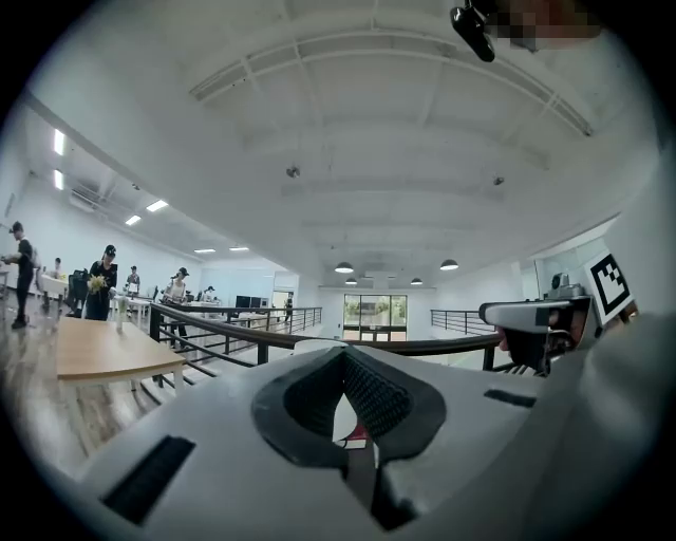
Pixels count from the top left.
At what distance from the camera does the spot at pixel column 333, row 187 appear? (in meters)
3.41
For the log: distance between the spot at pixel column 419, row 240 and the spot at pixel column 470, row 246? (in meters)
2.14
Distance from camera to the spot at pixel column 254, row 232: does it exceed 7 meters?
No
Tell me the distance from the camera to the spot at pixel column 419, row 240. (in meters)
5.26
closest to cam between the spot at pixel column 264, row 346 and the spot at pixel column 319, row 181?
spot at pixel column 264, row 346
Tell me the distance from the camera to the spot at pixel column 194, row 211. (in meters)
1.73
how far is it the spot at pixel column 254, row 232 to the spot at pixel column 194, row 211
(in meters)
1.36
